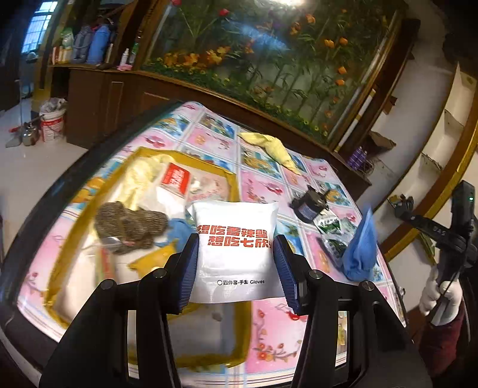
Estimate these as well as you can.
Input: how wide would u say the red-labelled packet at pixel column 176, row 179 is
In centimetres, please. Answer in a sentence.
Output: The physical width of the red-labelled packet at pixel column 176, row 179 comes out to 3.8 centimetres.
Input: how far away is the white glove packet at pixel column 236, row 254 from the red-labelled packet at pixel column 176, row 179
In centimetres, please. Answer in a sentence.
Output: The direct distance between the red-labelled packet at pixel column 176, row 179 and the white glove packet at pixel column 236, row 254 works out to 18.2 centimetres.
Input: Which of the yellow box and the red-labelled packet at pixel column 176, row 179 is at the front, depth-wise? Answer in a sentence.
Output: In the depth comparison of the yellow box and the red-labelled packet at pixel column 176, row 179, the closer one is the red-labelled packet.
